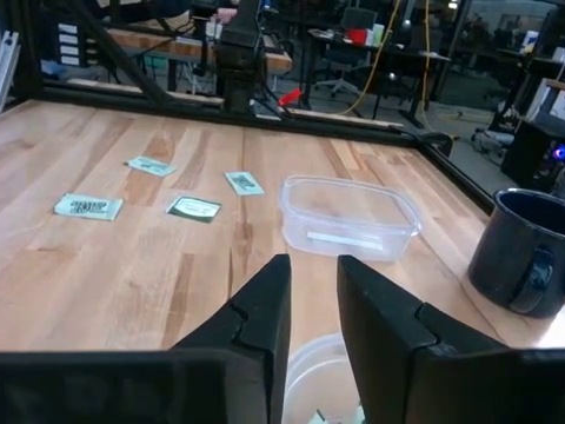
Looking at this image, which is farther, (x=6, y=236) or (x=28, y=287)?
(x=6, y=236)

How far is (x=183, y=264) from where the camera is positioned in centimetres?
34.2

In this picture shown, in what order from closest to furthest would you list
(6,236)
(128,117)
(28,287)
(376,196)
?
(28,287), (6,236), (376,196), (128,117)

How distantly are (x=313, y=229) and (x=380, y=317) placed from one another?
0.30 metres

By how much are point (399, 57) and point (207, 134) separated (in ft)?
12.51

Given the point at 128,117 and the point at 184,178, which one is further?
the point at 128,117

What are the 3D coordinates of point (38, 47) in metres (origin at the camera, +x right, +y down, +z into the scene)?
(-0.412, -0.277, 0.644)

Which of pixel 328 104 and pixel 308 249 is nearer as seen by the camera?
pixel 308 249

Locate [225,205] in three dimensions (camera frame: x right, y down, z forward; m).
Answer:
(-0.066, -0.007, 0.448)

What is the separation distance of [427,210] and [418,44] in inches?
165.34

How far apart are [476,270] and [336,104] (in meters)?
4.25

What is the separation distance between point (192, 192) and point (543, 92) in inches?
160.83

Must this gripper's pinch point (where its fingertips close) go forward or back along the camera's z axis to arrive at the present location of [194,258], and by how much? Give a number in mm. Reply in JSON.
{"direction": "forward", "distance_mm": 242}

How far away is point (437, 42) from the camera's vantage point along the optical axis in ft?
13.30

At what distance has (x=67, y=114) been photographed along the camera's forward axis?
637mm

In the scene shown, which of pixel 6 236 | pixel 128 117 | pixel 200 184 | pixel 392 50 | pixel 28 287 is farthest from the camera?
pixel 392 50

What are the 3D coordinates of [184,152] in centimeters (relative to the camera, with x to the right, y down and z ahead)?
(-14.5, -8.7, 56.6)

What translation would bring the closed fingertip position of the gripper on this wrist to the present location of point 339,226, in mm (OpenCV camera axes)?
(44, -5, 260)

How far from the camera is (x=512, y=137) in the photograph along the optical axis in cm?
365.7

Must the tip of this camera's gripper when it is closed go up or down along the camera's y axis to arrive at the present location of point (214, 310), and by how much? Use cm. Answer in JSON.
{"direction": "down", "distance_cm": 5.8}

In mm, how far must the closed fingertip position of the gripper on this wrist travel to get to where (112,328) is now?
215

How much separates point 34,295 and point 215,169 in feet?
0.96

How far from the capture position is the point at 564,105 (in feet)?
11.33

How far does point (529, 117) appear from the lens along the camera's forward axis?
352.7cm

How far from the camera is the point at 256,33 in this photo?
0.64 m

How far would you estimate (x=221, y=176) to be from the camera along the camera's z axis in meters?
0.52

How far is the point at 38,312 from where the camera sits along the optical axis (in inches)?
10.60
